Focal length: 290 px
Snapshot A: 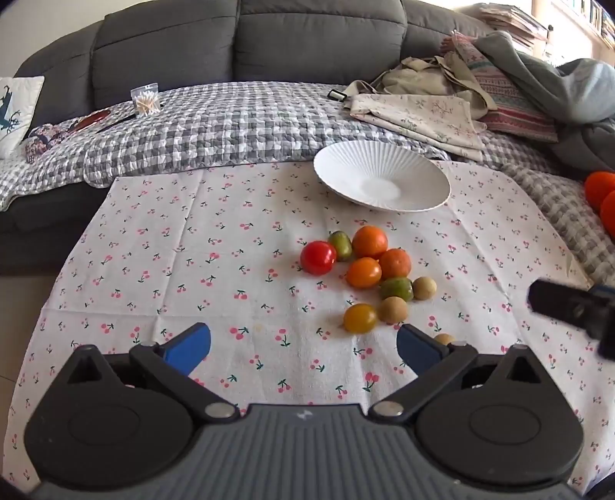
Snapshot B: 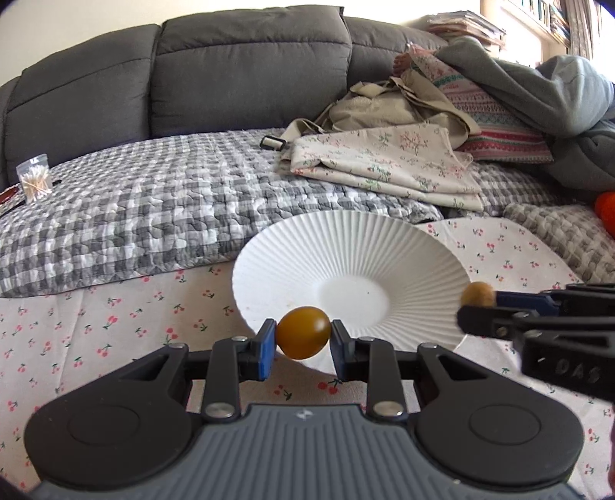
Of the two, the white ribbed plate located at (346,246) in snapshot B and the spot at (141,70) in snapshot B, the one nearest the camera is the white ribbed plate located at (346,246) in snapshot B.
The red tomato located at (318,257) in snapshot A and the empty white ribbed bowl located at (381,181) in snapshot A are 22.9 centimetres apart.
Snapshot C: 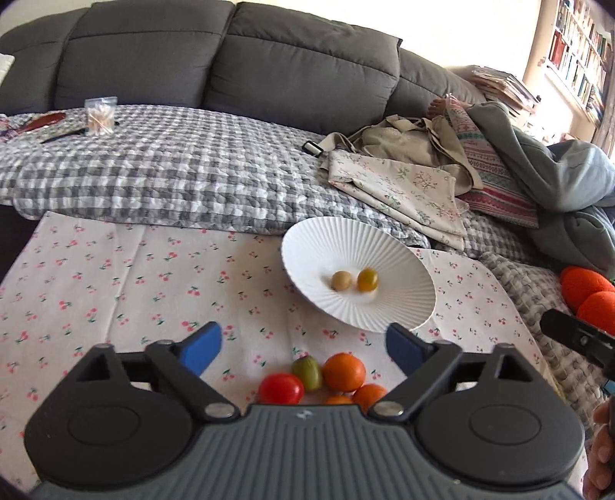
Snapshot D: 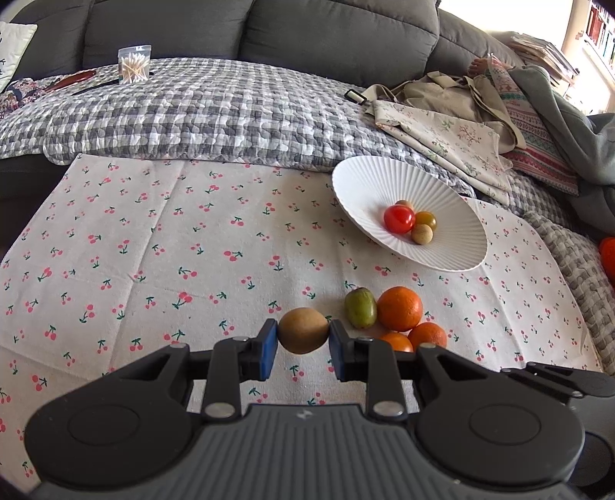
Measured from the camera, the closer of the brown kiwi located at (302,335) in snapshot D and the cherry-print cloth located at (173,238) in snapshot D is the brown kiwi.
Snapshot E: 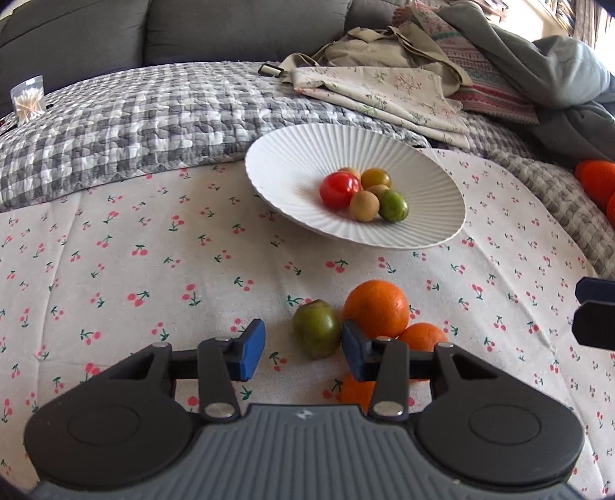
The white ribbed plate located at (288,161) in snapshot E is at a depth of 28.4 centimetres.
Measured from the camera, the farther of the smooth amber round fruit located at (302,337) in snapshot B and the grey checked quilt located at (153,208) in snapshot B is the grey checked quilt.
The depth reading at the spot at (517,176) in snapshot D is 51.9 centimetres.
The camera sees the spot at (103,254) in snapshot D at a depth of 23.2 centimetres.
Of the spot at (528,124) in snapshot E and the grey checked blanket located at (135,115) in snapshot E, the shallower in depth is the grey checked blanket located at (135,115) in snapshot E.
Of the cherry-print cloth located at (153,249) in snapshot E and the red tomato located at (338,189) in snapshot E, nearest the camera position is the cherry-print cloth.
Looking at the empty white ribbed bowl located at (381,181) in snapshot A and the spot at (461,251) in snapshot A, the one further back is the empty white ribbed bowl located at (381,181) in snapshot A.
